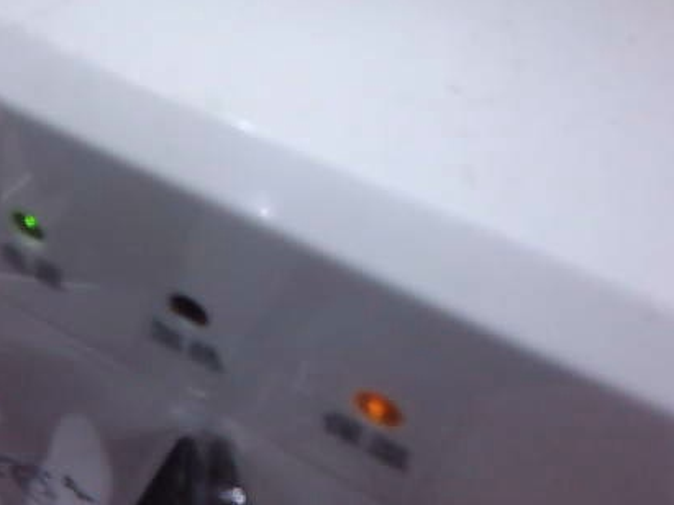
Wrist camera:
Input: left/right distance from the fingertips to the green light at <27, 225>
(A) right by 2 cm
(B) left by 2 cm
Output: B
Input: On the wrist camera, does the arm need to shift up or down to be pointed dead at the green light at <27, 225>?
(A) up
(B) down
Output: A
